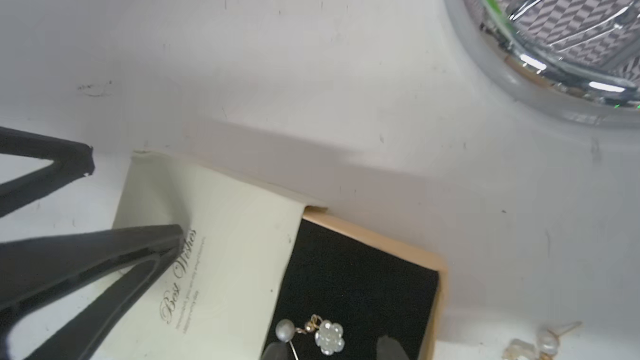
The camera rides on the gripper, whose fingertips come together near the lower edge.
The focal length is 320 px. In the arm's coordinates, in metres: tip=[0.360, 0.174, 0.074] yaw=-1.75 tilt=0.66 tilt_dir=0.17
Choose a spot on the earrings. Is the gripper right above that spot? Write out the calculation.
Earrings: pixel (328, 337)
Spot straight below the gripper: (330, 324)
Error right in the picture ~ -0.001 m
Error up in the picture ~ -0.004 m
Picture right, in the arm's axes = (cos(yaw), sin(yaw)) = (cos(-1.75), sin(-1.75)) = (-0.178, -0.984)
Picture up, in the arm's axes = (-sin(yaw), cos(yaw)) = (0.984, -0.178)
Move = error right * picture right + error up * picture up = -0.001 * (-0.178, -0.984) + (-0.004) * (0.984, -0.178) = (-0.004, 0.002) m
New position = tip + move = (0.360, 0.174) + (-0.004, 0.002) = (0.356, 0.176) m
Length of the move = sqrt((-0.004)**2 + 0.002**2) = 0.004 m
Lined up (within 0.02 m)? 0.004 < 0.02, so yes
